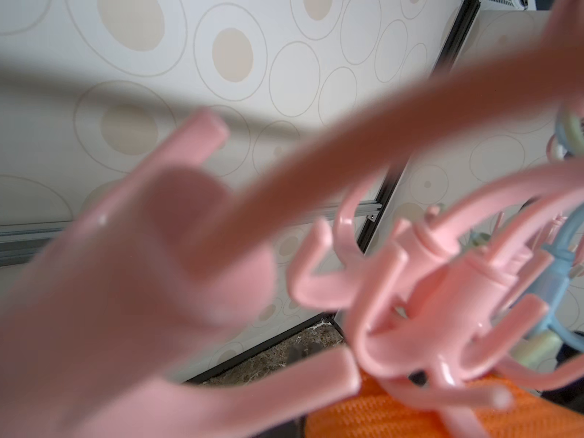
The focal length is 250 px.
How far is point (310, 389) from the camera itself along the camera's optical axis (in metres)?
0.067

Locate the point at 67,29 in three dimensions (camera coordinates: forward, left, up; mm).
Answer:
(240, 209, 167)

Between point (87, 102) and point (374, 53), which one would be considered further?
point (374, 53)

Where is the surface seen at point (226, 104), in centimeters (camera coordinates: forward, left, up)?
(35.9, 9.4, 15.4)

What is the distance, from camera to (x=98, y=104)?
0.281 meters

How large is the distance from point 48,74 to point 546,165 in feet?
1.225

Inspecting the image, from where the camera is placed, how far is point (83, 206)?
32.2cm

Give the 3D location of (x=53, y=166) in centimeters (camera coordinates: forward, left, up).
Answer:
(28.5, 26.4, 5.4)

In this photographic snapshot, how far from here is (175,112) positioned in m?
0.328

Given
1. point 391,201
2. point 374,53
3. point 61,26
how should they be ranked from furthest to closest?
point 391,201, point 374,53, point 61,26

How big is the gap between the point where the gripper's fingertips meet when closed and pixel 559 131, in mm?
140

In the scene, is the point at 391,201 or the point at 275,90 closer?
the point at 275,90

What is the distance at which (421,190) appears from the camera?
0.694 m

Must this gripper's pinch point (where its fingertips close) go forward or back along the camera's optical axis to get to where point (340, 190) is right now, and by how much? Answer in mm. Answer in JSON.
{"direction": "back", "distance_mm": 45}

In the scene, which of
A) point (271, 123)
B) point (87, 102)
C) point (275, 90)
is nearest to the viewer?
point (87, 102)

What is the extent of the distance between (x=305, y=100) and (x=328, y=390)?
1.450 feet

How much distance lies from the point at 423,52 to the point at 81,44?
642 mm

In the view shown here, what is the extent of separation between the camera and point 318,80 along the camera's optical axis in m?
0.431

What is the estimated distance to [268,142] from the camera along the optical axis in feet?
1.422

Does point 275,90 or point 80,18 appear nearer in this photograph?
point 80,18

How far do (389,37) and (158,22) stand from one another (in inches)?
16.62

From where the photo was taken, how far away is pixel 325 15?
1.241 ft

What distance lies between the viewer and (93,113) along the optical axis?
28.2 centimetres

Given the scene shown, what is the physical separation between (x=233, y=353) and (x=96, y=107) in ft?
2.080

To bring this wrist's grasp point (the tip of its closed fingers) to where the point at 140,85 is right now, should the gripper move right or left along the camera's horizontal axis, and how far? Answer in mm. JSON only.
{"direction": "left", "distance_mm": 180}

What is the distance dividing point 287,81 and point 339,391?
0.417 meters

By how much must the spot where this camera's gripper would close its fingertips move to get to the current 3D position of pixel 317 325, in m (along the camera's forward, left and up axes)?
(0.772, -0.087, -0.302)
